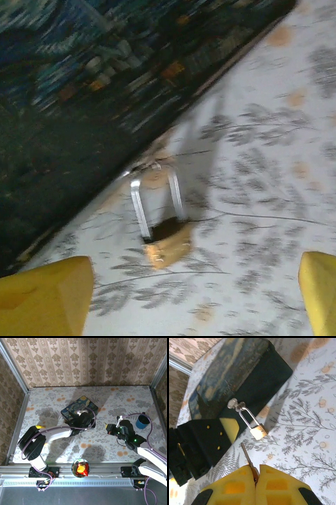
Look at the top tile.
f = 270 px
How far in the gripper's pointing direction does the dark blue starry-night box seen at 48,106 lie beyond the fingertips?
1. 0.9 cm
2. 1.9 cm
2
Is the tiny brass padlock seen at 166,243 positioned to the left or right of the gripper in this frame?
1. right
2. left
2
With 2 cm more along my pointing direction, would I still be short of the tiny brass padlock seen at 166,243?
1. Yes
2. No
1
Quick one: lateral offset from the jaws to the dark blue starry-night box seen at 48,106?
1. left: 4.9 cm
2. right: 4.9 cm
1
